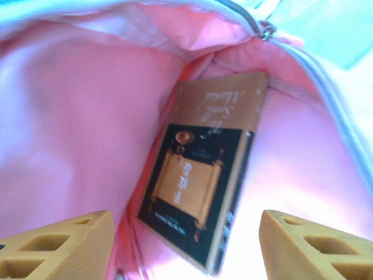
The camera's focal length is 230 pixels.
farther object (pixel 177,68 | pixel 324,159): pixel 177,68
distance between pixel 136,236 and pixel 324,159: 9.9 inches
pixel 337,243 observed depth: 2.7 inches
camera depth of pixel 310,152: 8.2 inches
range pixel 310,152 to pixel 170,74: 7.5 inches
